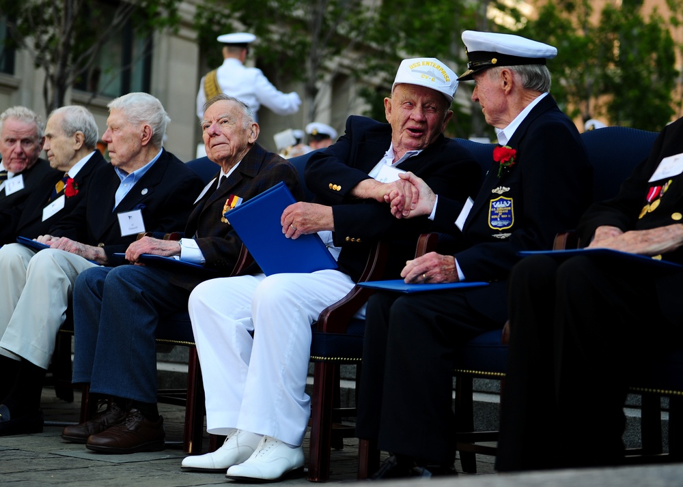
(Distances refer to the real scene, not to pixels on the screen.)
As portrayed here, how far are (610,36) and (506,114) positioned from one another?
41.8 m

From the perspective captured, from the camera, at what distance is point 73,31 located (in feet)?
85.0

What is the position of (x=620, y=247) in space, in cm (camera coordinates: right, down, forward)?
(95, 2, 675)

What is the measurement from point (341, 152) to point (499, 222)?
184cm

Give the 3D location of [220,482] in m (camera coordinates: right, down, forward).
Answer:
(-0.47, 0.93, 7.70)

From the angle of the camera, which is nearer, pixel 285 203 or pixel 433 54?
pixel 285 203

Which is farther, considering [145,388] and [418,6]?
[418,6]

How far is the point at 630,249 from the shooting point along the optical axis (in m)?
6.70

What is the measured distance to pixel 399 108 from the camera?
366 inches

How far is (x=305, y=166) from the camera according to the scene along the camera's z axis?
975 cm

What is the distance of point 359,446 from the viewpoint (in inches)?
297

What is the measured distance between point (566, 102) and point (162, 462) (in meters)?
38.7

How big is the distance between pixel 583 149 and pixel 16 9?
1941cm

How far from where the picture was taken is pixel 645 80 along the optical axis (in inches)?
1859

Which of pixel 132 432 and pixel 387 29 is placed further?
pixel 387 29

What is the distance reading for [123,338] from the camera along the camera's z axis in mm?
9375

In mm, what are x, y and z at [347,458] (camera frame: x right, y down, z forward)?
(31, 1040, 9570)

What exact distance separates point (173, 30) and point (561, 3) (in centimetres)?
2162

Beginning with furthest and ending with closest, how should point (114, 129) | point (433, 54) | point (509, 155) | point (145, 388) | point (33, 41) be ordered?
point (433, 54), point (33, 41), point (114, 129), point (145, 388), point (509, 155)

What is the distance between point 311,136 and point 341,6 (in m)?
7.21

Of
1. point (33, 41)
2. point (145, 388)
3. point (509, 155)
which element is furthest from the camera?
point (33, 41)

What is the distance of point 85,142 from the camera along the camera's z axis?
12.6m

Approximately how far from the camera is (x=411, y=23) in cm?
3816
